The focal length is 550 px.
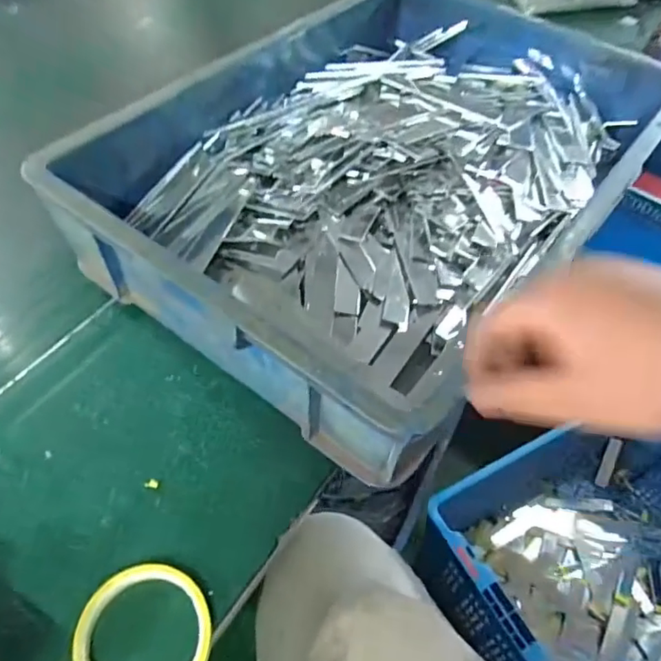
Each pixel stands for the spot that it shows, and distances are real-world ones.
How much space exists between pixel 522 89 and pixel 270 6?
31.30 inches

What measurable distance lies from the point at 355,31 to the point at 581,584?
1.068 metres

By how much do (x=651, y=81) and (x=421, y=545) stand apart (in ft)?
2.763

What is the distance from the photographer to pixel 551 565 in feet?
3.626

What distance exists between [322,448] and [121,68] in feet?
3.128

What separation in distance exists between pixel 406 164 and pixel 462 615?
82.1 cm

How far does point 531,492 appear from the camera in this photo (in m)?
1.203

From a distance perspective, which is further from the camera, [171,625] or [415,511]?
[415,511]

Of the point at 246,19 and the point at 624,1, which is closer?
the point at 624,1

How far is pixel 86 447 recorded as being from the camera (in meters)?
0.474

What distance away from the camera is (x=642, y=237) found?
1046mm

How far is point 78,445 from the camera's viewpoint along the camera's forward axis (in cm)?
47.5

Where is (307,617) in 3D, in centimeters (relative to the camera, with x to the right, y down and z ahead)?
(-2.3, 28.6, 53.9)

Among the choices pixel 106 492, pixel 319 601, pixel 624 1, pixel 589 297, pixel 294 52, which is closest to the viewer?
pixel 589 297

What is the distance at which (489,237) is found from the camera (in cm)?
58.0

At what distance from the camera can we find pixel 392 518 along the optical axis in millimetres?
1150

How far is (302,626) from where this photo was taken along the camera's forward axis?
0.538m

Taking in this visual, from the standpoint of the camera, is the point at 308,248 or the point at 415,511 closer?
the point at 308,248

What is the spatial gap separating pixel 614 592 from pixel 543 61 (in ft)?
3.202

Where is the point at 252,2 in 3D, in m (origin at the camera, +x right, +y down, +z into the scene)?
(-0.173, -0.727, 1.265)

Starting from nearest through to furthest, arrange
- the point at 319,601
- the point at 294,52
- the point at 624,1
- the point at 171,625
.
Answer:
1. the point at 171,625
2. the point at 319,601
3. the point at 294,52
4. the point at 624,1

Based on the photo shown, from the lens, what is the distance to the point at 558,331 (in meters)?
0.281

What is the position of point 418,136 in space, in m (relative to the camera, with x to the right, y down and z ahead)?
(0.099, -0.215, 0.626)
